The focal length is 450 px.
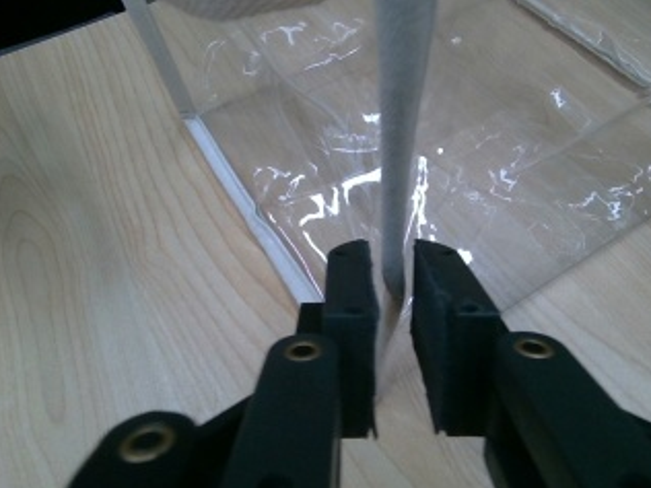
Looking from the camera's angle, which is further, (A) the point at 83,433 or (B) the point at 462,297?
(A) the point at 83,433

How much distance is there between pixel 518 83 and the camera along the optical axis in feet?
0.886

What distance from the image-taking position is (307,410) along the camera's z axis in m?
0.058

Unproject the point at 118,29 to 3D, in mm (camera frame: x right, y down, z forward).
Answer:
(-150, -156, 332)

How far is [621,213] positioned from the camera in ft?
0.724

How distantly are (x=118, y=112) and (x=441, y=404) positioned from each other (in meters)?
0.284

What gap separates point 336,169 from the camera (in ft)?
0.823

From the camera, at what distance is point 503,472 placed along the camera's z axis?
0.221 ft

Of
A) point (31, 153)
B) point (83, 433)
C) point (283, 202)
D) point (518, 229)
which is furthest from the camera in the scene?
point (31, 153)

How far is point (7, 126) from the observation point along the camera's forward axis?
29.3 cm

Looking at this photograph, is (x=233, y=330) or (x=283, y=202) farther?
(x=283, y=202)

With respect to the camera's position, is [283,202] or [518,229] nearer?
[518,229]

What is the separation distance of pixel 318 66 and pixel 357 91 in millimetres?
35

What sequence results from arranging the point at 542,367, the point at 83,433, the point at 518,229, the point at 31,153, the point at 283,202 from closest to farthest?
the point at 542,367 < the point at 83,433 < the point at 518,229 < the point at 283,202 < the point at 31,153

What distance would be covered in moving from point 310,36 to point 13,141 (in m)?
0.200

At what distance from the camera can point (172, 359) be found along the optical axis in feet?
0.680

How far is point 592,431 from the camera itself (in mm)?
51

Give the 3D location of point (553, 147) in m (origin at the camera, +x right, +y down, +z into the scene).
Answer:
(0.128, -0.055, 0.244)

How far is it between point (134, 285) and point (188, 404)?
68mm

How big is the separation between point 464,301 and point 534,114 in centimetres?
22.3

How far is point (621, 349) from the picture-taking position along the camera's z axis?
18.9 cm

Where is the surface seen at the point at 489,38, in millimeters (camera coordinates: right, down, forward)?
(110, -138, 292)

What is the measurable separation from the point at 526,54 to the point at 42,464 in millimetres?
340
